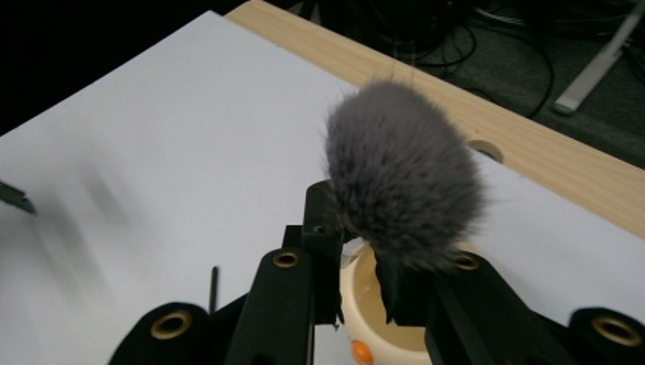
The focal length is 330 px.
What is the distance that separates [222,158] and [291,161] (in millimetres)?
92

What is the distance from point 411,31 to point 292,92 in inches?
45.13

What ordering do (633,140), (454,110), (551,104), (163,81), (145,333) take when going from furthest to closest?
(551,104) > (633,140) > (163,81) > (454,110) > (145,333)

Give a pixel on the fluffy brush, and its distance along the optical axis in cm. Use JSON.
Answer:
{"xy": [403, 178], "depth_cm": 6.1}

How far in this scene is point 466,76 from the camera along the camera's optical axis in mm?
1364

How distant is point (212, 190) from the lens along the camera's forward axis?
394 millimetres

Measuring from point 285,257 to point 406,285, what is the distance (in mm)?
27

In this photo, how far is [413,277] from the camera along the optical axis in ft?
0.23

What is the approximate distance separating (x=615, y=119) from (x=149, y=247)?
1477 mm

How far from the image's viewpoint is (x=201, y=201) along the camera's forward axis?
388 mm

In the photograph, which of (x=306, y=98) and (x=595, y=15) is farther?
(x=595, y=15)

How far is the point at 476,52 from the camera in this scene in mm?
1431

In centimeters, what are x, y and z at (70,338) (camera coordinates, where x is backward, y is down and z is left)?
(-32.5, 15.5, 24.9)

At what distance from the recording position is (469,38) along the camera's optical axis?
1.48 metres

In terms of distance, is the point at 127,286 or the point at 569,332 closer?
the point at 569,332

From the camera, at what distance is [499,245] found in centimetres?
31.0

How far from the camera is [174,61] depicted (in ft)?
1.82

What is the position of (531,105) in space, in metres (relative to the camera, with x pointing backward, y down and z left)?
(-1.233, -0.288, -0.787)
